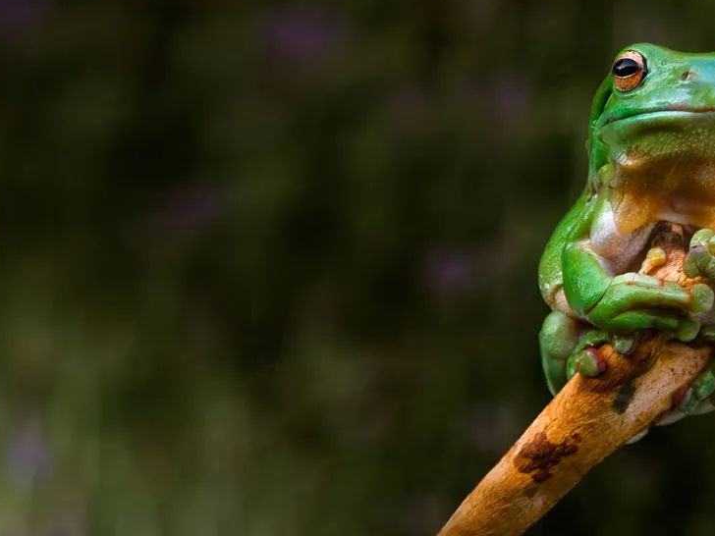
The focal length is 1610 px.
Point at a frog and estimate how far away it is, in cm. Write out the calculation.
Position in the image: (694, 187)
Edges: (677, 414), (683, 52)
Size in pixels = √((683 − 677)² + (414 − 52)²) = 362 px
True size ≈ 7.3 cm
Depth = focal length × true size ÷ size in pixels = 1610 × 7.3 ÷ 362 = 32.5 cm
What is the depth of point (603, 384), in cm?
32.3
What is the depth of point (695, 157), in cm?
31.5
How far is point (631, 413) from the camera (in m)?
0.326
